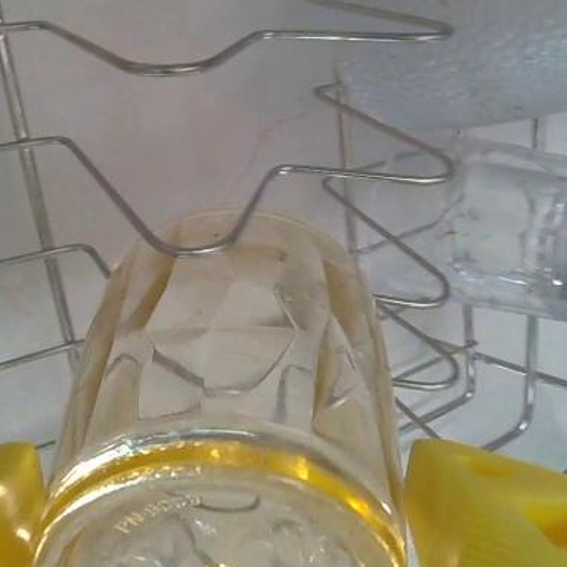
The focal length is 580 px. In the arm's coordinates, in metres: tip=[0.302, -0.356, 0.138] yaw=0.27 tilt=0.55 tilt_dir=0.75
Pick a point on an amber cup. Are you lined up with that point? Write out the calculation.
Amber cup: at (214, 448)
Where the gripper would land: (224, 470)
Gap right in the picture ≈ -0.009 m
Gap up in the picture ≈ 0.013 m
Picture right, in the arm's axes = (cos(yaw), sin(yaw)) = (cos(0.27), sin(0.27)) = (0.964, 0.267)
Picture up, in the arm's axes = (-sin(yaw), cos(yaw)) = (-0.267, 0.964)
Move = gap right × picture right + gap up × picture up = -0.009 × (0.964, 0.267) + 0.013 × (-0.267, 0.964) = (-0.012, 0.010) m
Goal = tip + move = (0.302, -0.356) + (-0.012, 0.010) = (0.290, -0.346) m
Length of the move = √((-0.012)² + 0.010²) = 0.016 m
Lined up (within 0.02 m)? 0.016 < 0.02, so yes
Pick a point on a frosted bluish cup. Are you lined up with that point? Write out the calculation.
Frosted bluish cup: at (495, 5)
Where the gripper would land: (224, 470)
Gap right in the picture ≈ 0.095 m
Gap up in the picture ≈ 0.084 m
Picture right, in the arm's axes = (cos(yaw), sin(yaw)) = (cos(0.27), sin(0.27)) = (0.964, 0.267)
Picture up, in the arm's axes = (-sin(yaw), cos(yaw)) = (-0.267, 0.964)
Move = gap right × picture right + gap up × picture up = 0.095 × (0.964, 0.267) + 0.084 × (-0.267, 0.964) = (0.069, 0.106) m
Goal = tip + move = (0.302, -0.356) + (0.069, 0.106) = (0.371, -0.250) m
Length of the move = √(0.069² + 0.106²) = 0.126 m
Lined up (within 0.02 m)? 0.126 ≥ 0.02, so no
